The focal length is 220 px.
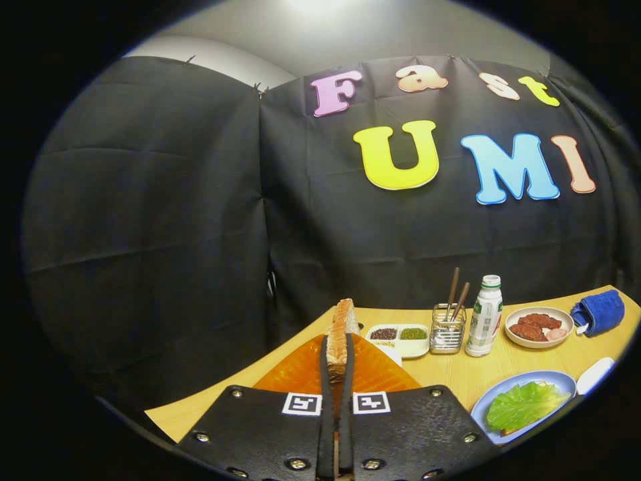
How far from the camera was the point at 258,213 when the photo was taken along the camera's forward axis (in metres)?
0.932

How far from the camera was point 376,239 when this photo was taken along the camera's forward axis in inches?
29.89

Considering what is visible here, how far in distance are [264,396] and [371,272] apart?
0.740m

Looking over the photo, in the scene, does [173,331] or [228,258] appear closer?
[173,331]

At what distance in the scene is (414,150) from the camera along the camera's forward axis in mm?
696

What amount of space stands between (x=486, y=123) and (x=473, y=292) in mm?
741

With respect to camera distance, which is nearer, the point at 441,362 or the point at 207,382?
the point at 441,362

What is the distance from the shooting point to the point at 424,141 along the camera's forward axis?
67.5 cm

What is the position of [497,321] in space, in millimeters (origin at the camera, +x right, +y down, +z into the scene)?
(339, 176, 290)

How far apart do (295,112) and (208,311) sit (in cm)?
106.6

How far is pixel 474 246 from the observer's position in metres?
0.601

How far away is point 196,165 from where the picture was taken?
67.3 centimetres

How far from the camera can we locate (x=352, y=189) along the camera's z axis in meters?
0.799

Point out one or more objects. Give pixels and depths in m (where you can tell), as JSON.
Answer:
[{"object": "blue plate", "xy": [554, 381]}, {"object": "white bottle", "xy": [483, 325], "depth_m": 0.300}, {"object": "leafy greens", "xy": [525, 404]}, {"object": "orange tray", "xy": [303, 371]}]

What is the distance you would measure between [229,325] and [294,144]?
902 millimetres

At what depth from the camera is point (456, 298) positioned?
626mm

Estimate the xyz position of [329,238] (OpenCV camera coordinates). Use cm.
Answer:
(3.4, -1.0, 83.5)

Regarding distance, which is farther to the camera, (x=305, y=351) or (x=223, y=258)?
(x=223, y=258)
